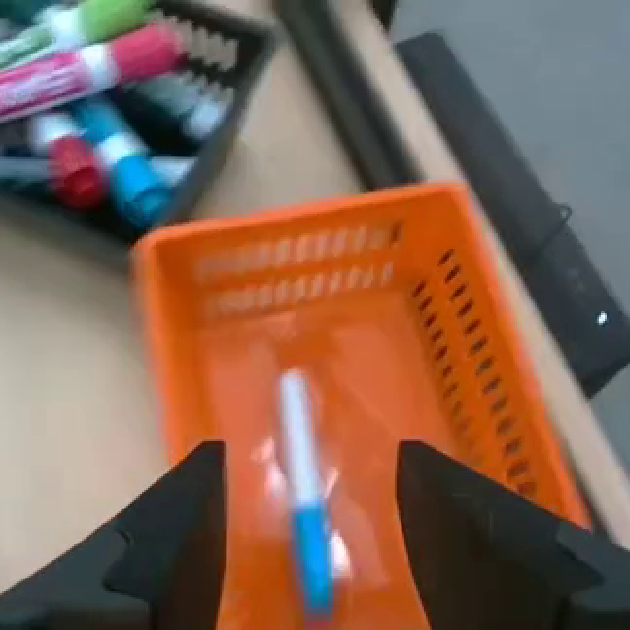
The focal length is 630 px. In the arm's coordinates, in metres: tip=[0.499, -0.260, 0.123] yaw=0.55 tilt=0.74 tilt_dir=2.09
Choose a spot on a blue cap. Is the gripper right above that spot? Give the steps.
Blue cap: at (314, 560)
Spot straight below the gripper: (272, 536)
Offset right in the picture ≈ 0.013 m
Offset up in the picture ≈ -0.009 m
Picture right, in the arm's axes = (cos(yaw), sin(yaw)) = (cos(0.55), sin(0.55)) = (0.853, 0.523)
Picture up, in the arm's axes = (-sin(yaw), cos(yaw)) = (-0.523, 0.853)
Move = offset right * picture right + offset up * picture up = 0.013 * (0.853, 0.523) + (-0.009) * (-0.523, 0.853) = (0.016, -0.001) m
New position = tip + move = (0.499, -0.260) + (0.016, -0.001) = (0.515, -0.261) m
Distance to move = sqrt(0.016^2 + (-0.001)^2) = 0.016 m
Lined up (within 0.02 m)? 0.016 < 0.02, so yes
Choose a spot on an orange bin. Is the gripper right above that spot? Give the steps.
Orange bin: at (319, 389)
Spot straight below the gripper: (272, 536)
Offset right in the picture ≈ 0.018 m
Offset up in the picture ≈ 0.055 m
Picture right, in the arm's axes = (cos(yaw), sin(yaw)) = (cos(0.55), sin(0.55)) = (0.853, 0.523)
Picture up, in the arm's axes = (-sin(yaw), cos(yaw)) = (-0.523, 0.853)
Move = offset right * picture right + offset up * picture up = 0.018 * (0.853, 0.523) + 0.055 * (-0.523, 0.853) = (-0.013, 0.056) m
New position = tip + move = (0.499, -0.260) + (-0.013, 0.056) = (0.486, -0.204) m
Distance to move = sqrt((-0.013)^2 + 0.056^2) = 0.057 m
Lined up (within 0.02 m)? 0.057 >= 0.02, so no
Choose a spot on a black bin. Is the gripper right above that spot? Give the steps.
Black bin: at (47, 107)
Spot straight below the gripper: (272, 536)
Offset right in the picture ≈ -0.089 m
Offset up in the picture ≈ 0.158 m
Picture right, in the arm's axes = (cos(yaw), sin(yaw)) = (cos(0.55), sin(0.55)) = (0.853, 0.523)
Picture up, in the arm's axes = (-sin(yaw), cos(yaw)) = (-0.523, 0.853)
Move = offset right * picture right + offset up * picture up = -0.089 * (0.853, 0.523) + 0.158 * (-0.523, 0.853) = (-0.159, 0.088) m
New position = tip + move = (0.499, -0.260) + (-0.159, 0.088) = (0.340, -0.172) m
Distance to move = sqrt((-0.159)^2 + 0.088^2) = 0.182 m
Lined up (within 0.02 m)? 0.182 >= 0.02, so no
